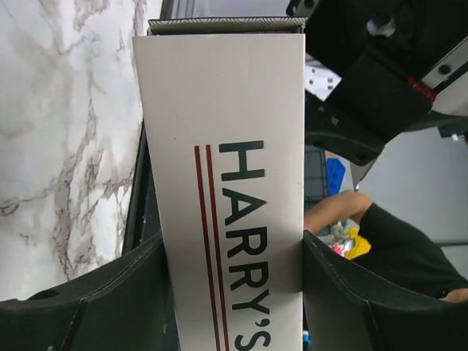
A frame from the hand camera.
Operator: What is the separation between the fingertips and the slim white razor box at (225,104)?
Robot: 67mm
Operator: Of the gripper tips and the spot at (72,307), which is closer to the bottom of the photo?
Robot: the spot at (72,307)
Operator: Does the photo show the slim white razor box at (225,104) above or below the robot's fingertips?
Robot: above
